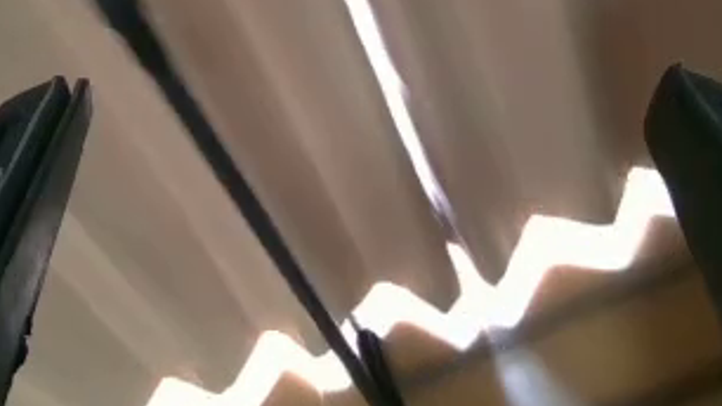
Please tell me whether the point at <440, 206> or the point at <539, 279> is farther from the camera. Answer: point at <539, 279>
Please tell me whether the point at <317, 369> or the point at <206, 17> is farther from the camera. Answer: point at <317, 369>
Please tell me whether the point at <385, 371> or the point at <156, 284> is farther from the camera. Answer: point at <385, 371>
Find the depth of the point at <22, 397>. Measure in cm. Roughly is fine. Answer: 113
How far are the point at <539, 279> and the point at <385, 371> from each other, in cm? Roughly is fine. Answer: 28
